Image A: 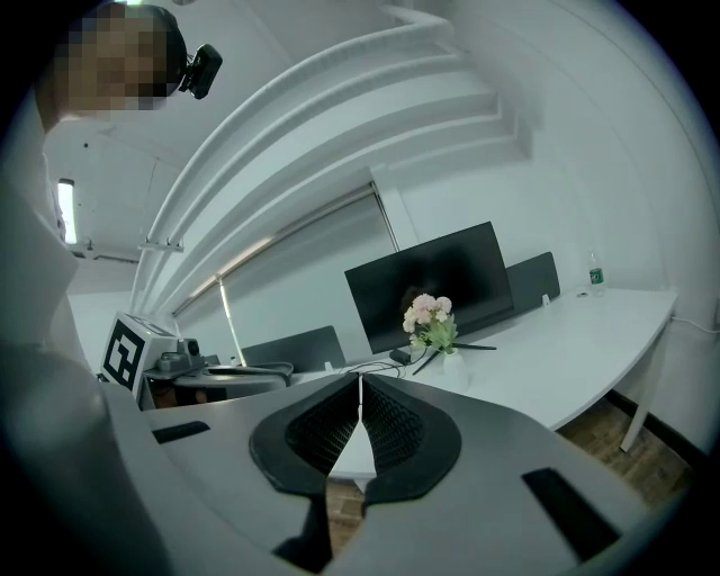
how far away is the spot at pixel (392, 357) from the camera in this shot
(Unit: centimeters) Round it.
72 cm

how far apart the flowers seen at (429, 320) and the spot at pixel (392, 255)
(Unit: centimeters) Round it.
28 cm

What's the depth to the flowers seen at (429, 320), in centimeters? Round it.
43 cm

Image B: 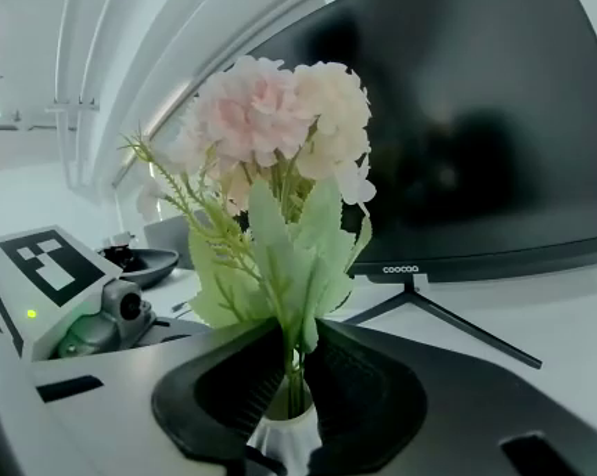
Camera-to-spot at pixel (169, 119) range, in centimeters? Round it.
108 cm

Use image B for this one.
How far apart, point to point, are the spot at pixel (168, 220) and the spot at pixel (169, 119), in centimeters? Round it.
78 cm

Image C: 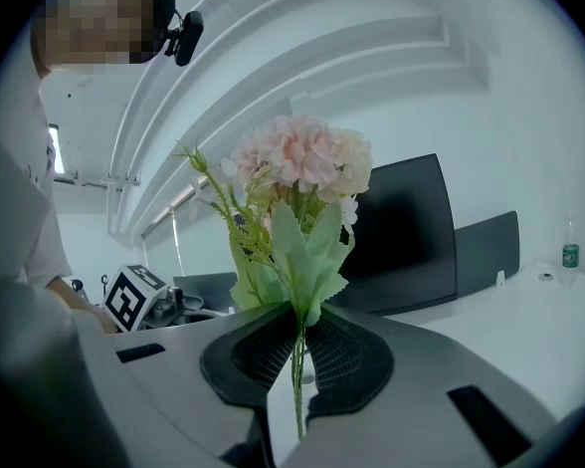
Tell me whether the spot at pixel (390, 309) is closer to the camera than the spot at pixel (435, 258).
No

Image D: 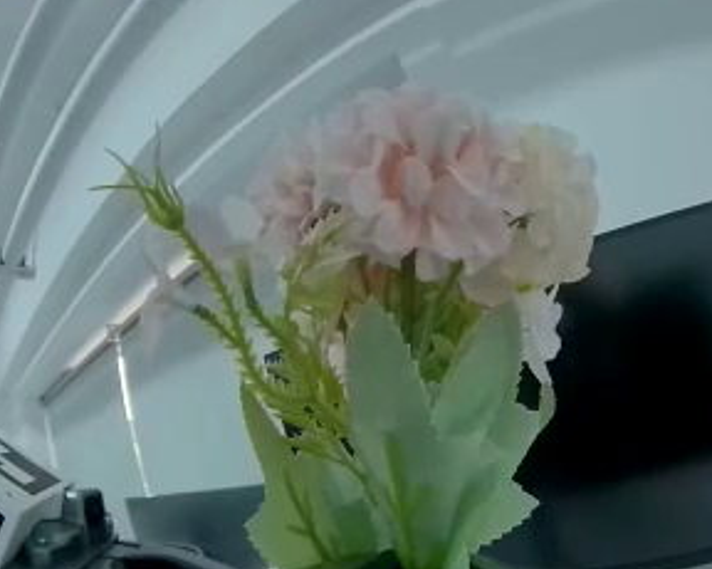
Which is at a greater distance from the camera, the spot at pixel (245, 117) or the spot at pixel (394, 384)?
The spot at pixel (245, 117)

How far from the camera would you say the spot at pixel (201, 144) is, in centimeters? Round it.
109 cm

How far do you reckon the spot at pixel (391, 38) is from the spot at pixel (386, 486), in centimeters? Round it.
88 cm

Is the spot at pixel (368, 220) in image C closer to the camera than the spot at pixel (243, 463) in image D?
Yes

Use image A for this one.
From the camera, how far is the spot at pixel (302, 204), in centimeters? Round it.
98 cm

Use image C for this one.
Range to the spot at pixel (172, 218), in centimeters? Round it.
145 cm

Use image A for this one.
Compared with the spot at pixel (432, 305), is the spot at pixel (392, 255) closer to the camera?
No

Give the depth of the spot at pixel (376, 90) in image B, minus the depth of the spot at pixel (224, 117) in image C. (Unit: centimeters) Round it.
-59 cm

